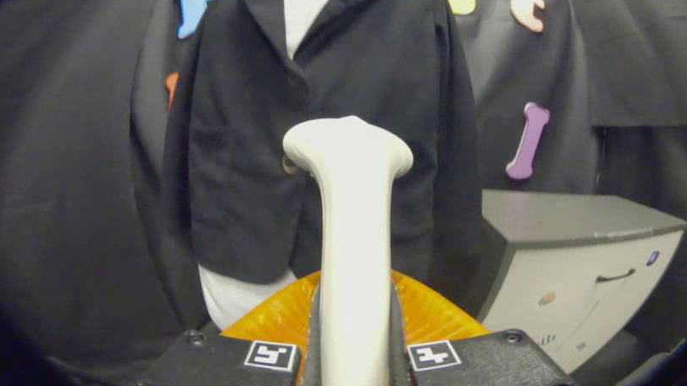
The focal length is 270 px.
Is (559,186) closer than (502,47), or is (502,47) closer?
(502,47)

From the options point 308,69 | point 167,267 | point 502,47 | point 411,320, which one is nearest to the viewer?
point 411,320

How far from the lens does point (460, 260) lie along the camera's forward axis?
0.399 m

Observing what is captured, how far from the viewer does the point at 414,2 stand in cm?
30.7

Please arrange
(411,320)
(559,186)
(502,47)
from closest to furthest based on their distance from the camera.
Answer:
1. (411,320)
2. (502,47)
3. (559,186)

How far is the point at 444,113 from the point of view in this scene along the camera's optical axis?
0.347m

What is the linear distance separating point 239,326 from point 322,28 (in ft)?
1.250

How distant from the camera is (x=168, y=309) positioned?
0.921m

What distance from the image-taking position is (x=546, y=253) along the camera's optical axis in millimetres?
291

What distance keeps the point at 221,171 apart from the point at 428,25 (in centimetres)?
38.5

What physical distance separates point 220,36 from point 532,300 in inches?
26.50

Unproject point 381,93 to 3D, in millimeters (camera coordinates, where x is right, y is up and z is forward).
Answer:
(47, 144, 324)

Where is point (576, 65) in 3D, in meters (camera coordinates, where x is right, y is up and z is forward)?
(0.933, 0.553, 0.660)

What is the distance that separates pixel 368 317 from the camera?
3.90 inches

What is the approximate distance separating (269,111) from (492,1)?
3.215 ft

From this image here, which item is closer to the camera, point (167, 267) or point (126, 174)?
point (126, 174)

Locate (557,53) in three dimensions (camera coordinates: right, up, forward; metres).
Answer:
(0.826, 0.588, 0.668)

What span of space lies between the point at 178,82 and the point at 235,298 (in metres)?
0.398

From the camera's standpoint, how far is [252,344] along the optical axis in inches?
2.74

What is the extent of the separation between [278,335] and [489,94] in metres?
0.927

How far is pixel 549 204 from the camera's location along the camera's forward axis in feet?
1.443

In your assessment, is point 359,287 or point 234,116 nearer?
point 359,287

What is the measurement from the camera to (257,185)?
0.349 meters
